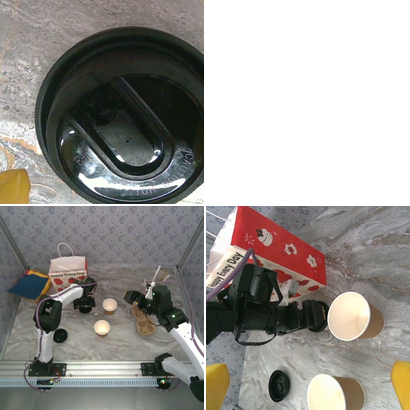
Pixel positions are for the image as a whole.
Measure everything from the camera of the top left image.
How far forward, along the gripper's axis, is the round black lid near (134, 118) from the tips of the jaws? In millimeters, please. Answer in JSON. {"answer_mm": 12}
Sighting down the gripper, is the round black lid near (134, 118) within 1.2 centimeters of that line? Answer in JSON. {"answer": false}
